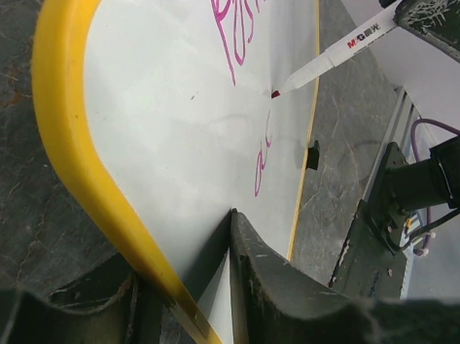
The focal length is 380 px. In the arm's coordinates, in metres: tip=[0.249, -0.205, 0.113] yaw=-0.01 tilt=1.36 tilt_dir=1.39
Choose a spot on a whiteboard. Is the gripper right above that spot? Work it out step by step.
Whiteboard: pixel (207, 22)
Going straight down, the gripper lands at: (195, 223)
Gap right in the image ≈ -0.034 m, after correcting for the viewing angle (in raw pixels, the point is right of the landing spot)
Gap up in the image ≈ 0.041 m
Image right, in the arm's axes = (cos(yaw), sin(yaw)) = (cos(-0.01), sin(-0.01)) = (1.000, -0.010)
Image up, in the arm's axes = (-sin(yaw), cos(yaw)) = (0.010, 1.000)
Move = gap right × image right + gap up × image up = -0.034 × (1.000, -0.010) + 0.041 × (0.010, 1.000) = (-0.034, 0.041) m
New position = tip + move = (0.249, -0.205) + (-0.034, 0.041) = (0.215, -0.164) m
Length of the move = √((-0.034)² + 0.041²) = 0.053 m
Lined up (within 0.02 m)? 0.053 ≥ 0.02, so no
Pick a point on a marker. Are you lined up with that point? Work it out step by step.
Marker: pixel (358, 36)
Going straight down, the gripper lands at: (195, 223)
Gap right in the image ≈ 0.055 m
Gap up in the image ≈ 0.088 m
Image right, in the arm's axes = (cos(yaw), sin(yaw)) = (cos(-0.01), sin(-0.01)) = (1.000, -0.010)
Image up, in the arm's axes = (-sin(yaw), cos(yaw)) = (0.010, 1.000)
Move = gap right × image right + gap up × image up = 0.055 × (1.000, -0.010) + 0.088 × (0.010, 1.000) = (0.056, 0.087) m
New position = tip + move = (0.249, -0.205) + (0.056, 0.087) = (0.305, -0.118) m
Length of the move = √(0.056² + 0.087²) = 0.103 m
Lined up (within 0.02 m)? 0.103 ≥ 0.02, so no
